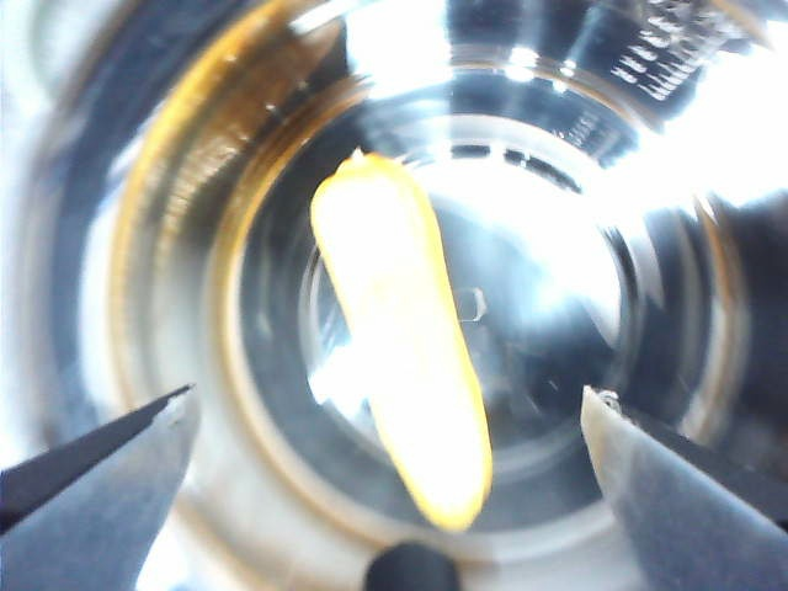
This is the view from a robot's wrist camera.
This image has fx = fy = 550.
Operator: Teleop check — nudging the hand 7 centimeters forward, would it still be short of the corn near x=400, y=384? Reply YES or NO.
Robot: NO
